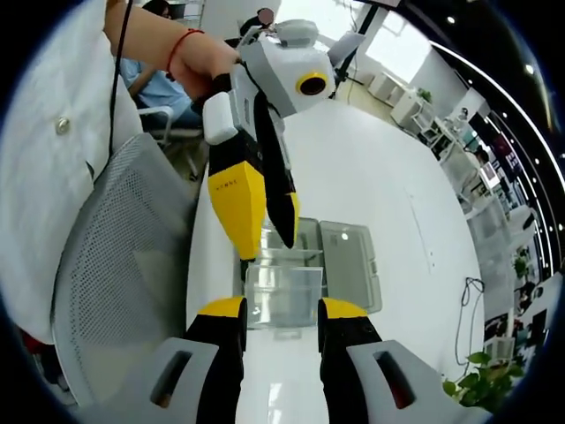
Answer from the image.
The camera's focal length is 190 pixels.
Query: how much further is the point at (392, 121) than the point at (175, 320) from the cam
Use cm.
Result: 274.1
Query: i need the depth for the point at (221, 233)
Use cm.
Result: 28.3
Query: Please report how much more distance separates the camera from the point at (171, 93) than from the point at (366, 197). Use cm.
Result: 25.9
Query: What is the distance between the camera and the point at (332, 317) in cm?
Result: 8.0
